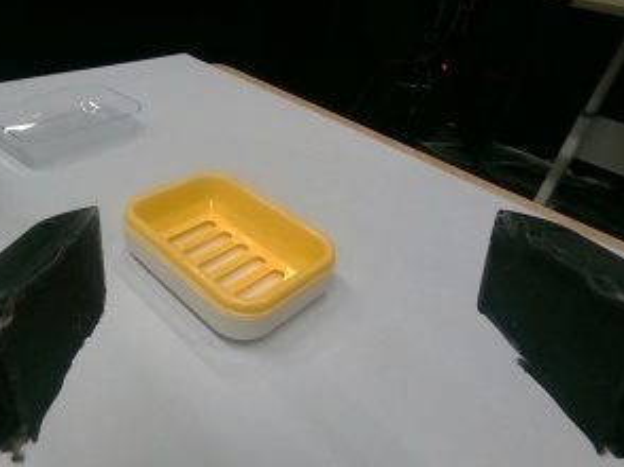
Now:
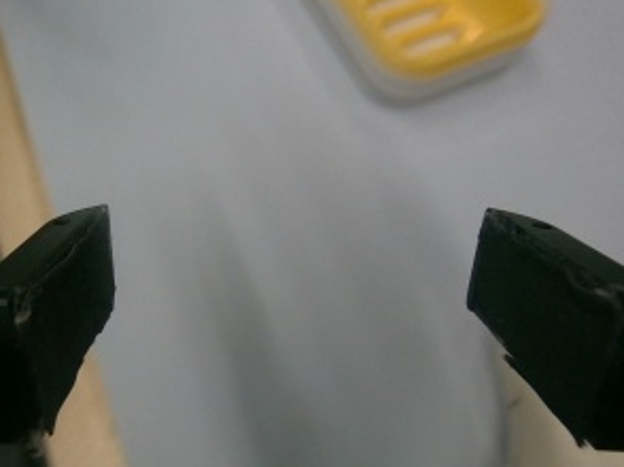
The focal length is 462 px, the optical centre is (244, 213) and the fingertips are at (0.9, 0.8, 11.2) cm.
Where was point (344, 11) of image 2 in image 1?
[185, 273]
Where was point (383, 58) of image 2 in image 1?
[225, 304]
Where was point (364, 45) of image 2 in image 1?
[207, 298]
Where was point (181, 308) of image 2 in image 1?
out of view
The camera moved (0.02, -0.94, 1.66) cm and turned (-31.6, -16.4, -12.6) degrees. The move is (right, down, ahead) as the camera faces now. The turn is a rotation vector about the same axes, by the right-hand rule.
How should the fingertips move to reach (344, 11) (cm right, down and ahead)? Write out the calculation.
Same point in image 1: (185, 273)
Lens distortion: small
Without the rotation = (185, 273) rotated by (31.6, 16.4, 12.6) degrees = (339, 5)
Disparity in y = 5 - 11 = -6 px, too small to triangulate
Depth by eye ≈ 22.9 cm
Right of the camera = (x - centre x) · depth / focal length = (344 - 244) · 22.9 / 462 = 5.0 cm
Down from the camera = (y - centre y) · depth / focal length = (11 - 213) · 22.9 / 462 = -10.0 cm
Offset = (right, down, depth) - fingertips = (5.0, -10.0, 22.9) - (0.9, 0.8, 11.2) = (4.1, -10.8, 11.7) cm
Between the fingers? no
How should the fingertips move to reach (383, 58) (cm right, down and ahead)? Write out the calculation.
Same point in image 1: (225, 304)
Lens distortion: small
Without the rotation = (225, 304) rotated by (31.6, 16.4, 12.6) degrees = (374, 49)
Disparity in x = 374 - 383 = -9 px, too small to triangulate
Depth by eye ≈ 21.4 cm
Right of the camera = (x - centre x) · depth / focal length = (383 - 244) · 21.4 / 462 = 6.4 cm
Down from the camera = (y - centre y) · depth / focal length = (58 - 213) · 21.4 / 462 = -7.2 cm
Offset = (right, down, depth) - fingertips = (6.4, -7.2, 21.4) - (0.9, 0.8, 11.2) = (5.5, -8.0, 10.2) cm
Between the fingers? no
